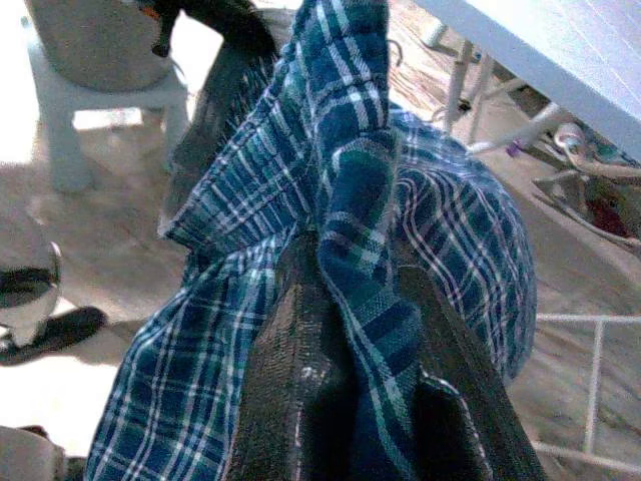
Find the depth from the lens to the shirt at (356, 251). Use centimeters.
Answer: Approximately 6.6 cm
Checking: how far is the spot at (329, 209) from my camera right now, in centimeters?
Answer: Approximately 6.9 cm
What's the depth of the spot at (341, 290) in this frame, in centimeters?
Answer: Approximately 6.2 cm
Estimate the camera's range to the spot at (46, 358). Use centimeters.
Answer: Approximately 79.6 cm
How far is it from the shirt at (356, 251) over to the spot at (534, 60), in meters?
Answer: Approximately 0.591 m
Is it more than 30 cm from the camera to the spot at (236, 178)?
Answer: No
